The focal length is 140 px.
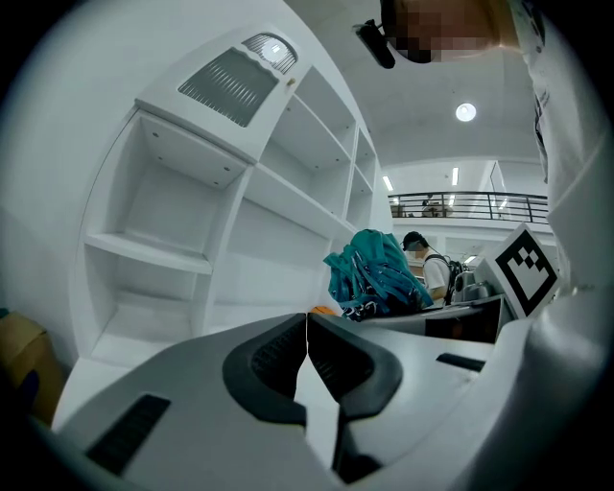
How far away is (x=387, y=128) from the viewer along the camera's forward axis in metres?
3.690

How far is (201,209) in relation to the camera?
1.422 ft

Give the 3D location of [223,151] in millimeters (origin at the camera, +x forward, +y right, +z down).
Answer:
(259, -182, -202)

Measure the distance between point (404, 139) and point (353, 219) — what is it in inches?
205.83

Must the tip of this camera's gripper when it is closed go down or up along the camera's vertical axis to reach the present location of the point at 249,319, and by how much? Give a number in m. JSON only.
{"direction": "down", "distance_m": 0.293}

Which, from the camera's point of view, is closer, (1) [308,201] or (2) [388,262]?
(2) [388,262]

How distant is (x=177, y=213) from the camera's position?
0.378 metres

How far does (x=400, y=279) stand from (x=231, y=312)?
2.038 feet

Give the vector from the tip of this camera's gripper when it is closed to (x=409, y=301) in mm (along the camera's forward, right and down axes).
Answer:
(15, 98, 7)

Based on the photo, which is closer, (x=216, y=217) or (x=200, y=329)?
(x=200, y=329)

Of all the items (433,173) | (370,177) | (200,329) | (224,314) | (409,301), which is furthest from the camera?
(433,173)

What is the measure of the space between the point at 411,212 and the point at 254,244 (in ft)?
15.874

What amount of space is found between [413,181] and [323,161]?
5.619 meters

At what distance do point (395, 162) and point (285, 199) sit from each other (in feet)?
18.555

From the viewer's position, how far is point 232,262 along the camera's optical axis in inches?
21.06

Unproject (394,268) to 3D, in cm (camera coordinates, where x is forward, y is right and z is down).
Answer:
(13.9, 9.3, 2.6)

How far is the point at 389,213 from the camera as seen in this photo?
6.625ft

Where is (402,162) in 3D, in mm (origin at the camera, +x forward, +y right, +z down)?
(4142, 3360, -2837)

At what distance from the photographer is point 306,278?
2.737 feet

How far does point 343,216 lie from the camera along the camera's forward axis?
0.618m

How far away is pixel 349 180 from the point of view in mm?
640

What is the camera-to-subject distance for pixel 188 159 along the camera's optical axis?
0.283m

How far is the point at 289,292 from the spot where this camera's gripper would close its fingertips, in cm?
67.8

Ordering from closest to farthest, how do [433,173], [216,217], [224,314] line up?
[216,217], [224,314], [433,173]

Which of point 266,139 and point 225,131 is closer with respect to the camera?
point 225,131

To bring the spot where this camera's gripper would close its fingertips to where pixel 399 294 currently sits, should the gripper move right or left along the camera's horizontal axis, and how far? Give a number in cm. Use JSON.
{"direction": "right", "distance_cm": 8.6}

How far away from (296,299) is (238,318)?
1.112ft
